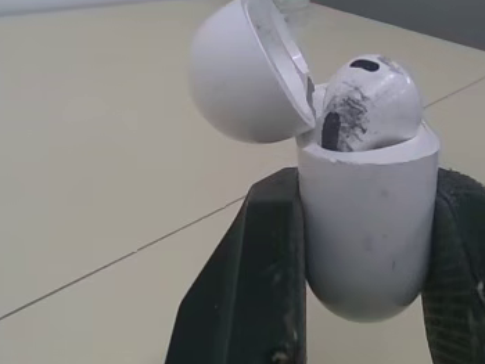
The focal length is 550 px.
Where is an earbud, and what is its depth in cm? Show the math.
Position in the image: (372, 97)
Opposite edges: (323, 103), (421, 103)
Span in pixels = 421 − 323 = 98 px
Actual span ≈ 1.3 cm
Depth = focal length × actual span / span in pixels = 550 × 1.3 / 98 = 7.3 cm
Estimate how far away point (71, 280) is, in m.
0.228
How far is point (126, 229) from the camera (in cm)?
26.3
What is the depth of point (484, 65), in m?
0.598
